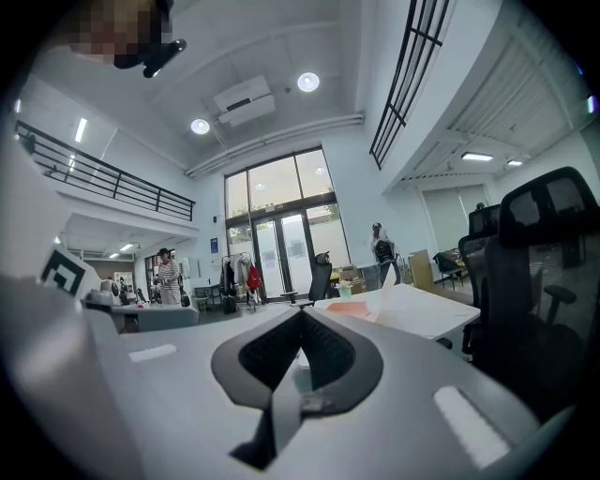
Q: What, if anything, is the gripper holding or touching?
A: The gripper does not appear to be clearly grasping any object.
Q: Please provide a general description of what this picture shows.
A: The picture is a wide-angle view from above a gripper of a high-ceilinged office with desks, black chairs, a clothes rack, tall glass doors, upper-level railings and a few people.
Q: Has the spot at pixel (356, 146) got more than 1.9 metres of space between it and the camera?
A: yes
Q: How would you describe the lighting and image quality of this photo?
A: Adequately lit, slightly soft, with dark fisheye corners.
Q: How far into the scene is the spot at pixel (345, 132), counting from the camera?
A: About 3.62 metres.
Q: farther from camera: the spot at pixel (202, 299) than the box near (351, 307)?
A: yes
